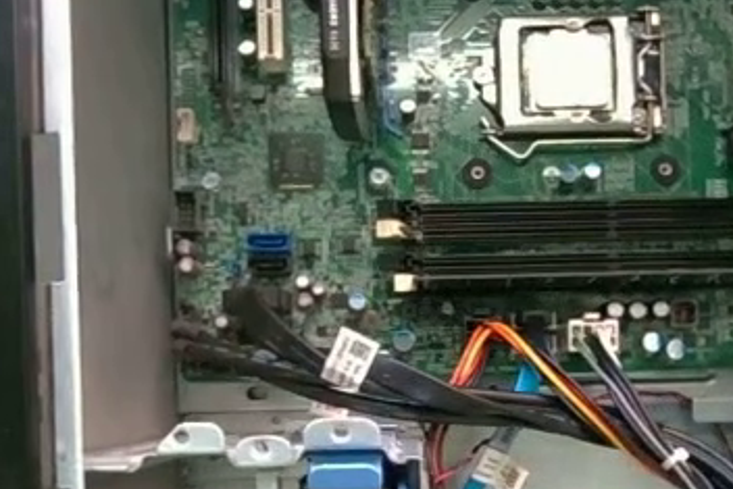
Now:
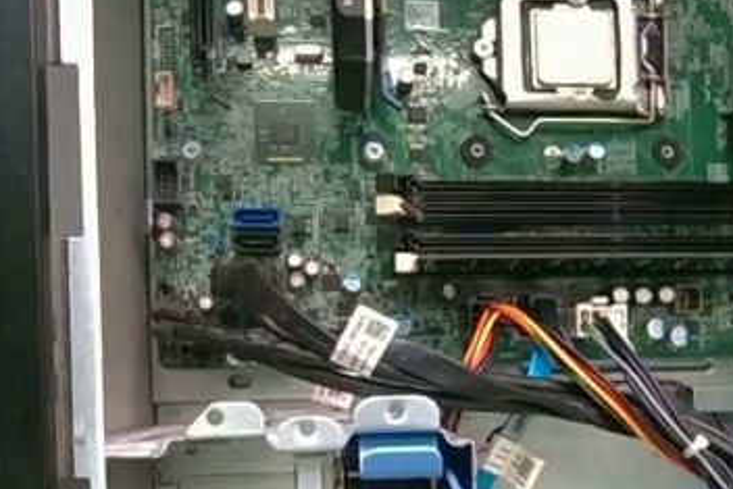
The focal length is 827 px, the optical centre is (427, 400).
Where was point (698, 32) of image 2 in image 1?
[697, 50]
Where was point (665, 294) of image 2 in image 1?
[659, 309]
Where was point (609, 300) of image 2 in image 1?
[601, 316]
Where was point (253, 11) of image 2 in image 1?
[263, 51]
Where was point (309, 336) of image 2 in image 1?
[301, 355]
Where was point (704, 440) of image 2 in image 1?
[684, 452]
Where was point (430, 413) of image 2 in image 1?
[369, 433]
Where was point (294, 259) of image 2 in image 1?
[302, 280]
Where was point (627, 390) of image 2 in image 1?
[609, 403]
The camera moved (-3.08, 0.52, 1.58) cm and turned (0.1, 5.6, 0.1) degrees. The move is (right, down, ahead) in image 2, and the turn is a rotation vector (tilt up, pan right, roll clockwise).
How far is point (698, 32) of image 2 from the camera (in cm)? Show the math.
In image 1: (697, 50)
Lens distortion: small
With the camera's turn undone = (697, 50) rotated by (-0.1, -5.6, -0.1) degrees = (609, 60)
Shift in x = 609 - 698 = -89 px
Pixels from centre = 609 - 427 = 182 px
Depth = (focal length * move right - pixels from centre * move ahead) / shift = (827 * (-3.08) - 182 * 1.58) / (-89) = (-2547.16 - 287.56) / (-89) = -2834.72 / (-89) = 31.9 cm
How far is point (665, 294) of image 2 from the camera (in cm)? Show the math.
In image 1: (659, 309)
Lens distortion: small
With the camera's turn undone = (659, 309) rotated by (-0.1, -5.6, -0.1) degrees = (574, 312)
Shift in x = 574 - 665 = -91 px
Pixels from centre = 574 - 427 = 147 px
Depth = (focal length * move right - pixels from centre * move ahead) / shift = (827 * (-3.08) - 147 * 1.58) / (-91) = (-2547.16 - 232.26) / (-91) = -2779.42 / (-91) = 30.5 cm
